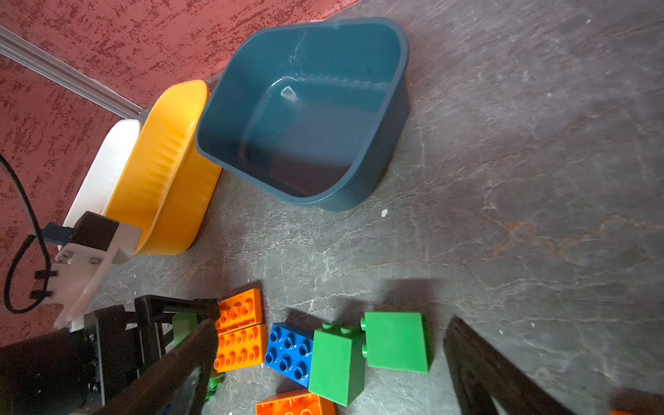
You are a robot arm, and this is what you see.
If the hand keeps moving straight where it points, how far until the fingertips are level with the green lego at <337, 360> (centimetres)? Answer in JSON.
Answer:
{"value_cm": 4.2}
How far do the fingertips need to slide left or right to match up with the yellow tub at <148, 192> (centimetres)? Answer in JSON. Count right as positive.
Answer:
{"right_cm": -30.1}
Camera view: the blue brick at <291, 342> left or right of the gripper? Answer in JSON.
Answer:
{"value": "left"}
What's the forward offset of the yellow tub at <148, 192> from the fingertips along the tool axis (centimetres)? Answer in JSON.
Answer:
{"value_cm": 30.3}
the 3d offset from hand to the orange lego at <243, 344> in hand frame
(Unit: centimetres) Answer in JSON. Use signs: + is right and up and forward.
Answer:
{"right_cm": -8.4, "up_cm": -14.2, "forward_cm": 9.0}
How should I move — left/right, up/down — so the gripper aims at the green lego at <337, 360> (centimetres)? Answer in JSON. Use signs: + is right and up.
Answer:
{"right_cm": 0.9, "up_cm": -8.8}
Operator here: in the gripper camera, should I jog up or down to aim at the blue brick at <291, 342>? Answer in JSON.
Answer:
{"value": "down"}
How far forward, along the gripper's axis, is the blue brick at <291, 342> from the tips of the jaws (centimetres)? Answer in JSON.
Answer:
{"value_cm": 6.7}
